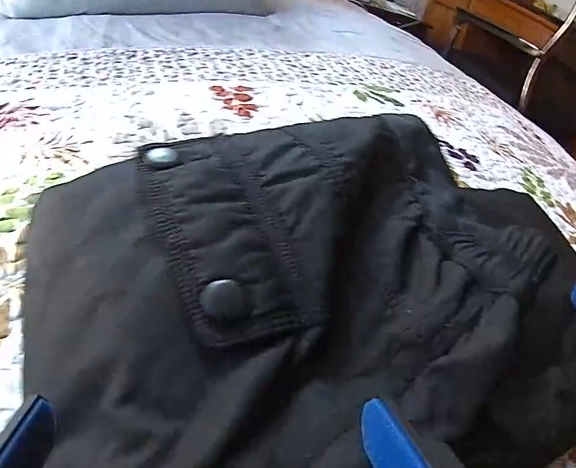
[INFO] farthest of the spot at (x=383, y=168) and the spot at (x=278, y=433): The spot at (x=383, y=168).
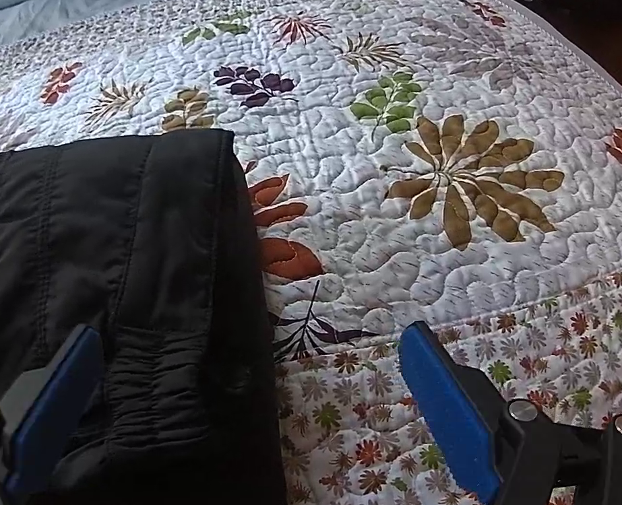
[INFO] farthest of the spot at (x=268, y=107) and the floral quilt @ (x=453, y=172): The spot at (x=268, y=107).
